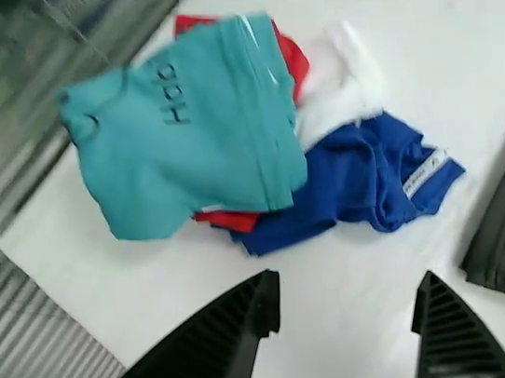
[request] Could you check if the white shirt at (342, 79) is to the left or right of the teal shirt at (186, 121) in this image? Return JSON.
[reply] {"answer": "right"}
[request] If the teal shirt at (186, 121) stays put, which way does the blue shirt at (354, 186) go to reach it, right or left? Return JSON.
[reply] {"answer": "left"}
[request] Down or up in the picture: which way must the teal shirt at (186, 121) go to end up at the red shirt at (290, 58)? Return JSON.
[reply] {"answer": "up"}
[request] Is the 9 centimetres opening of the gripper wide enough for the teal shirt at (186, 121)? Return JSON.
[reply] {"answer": false}
